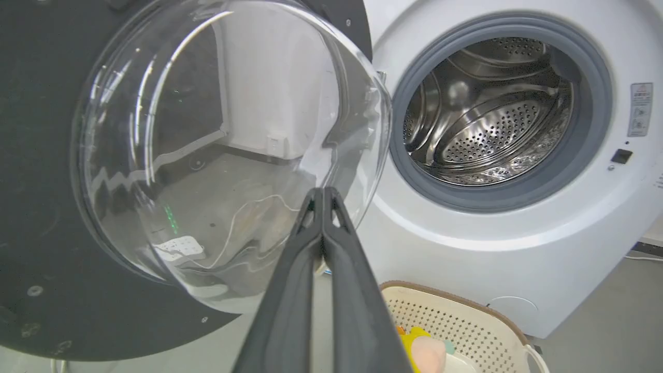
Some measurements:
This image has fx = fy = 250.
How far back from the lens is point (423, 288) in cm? Somewhere near 52.6cm.
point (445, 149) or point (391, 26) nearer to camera That would be point (391, 26).
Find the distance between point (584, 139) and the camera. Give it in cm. Point (584, 139) sits about 37.9cm away.
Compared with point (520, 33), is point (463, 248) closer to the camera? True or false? False.
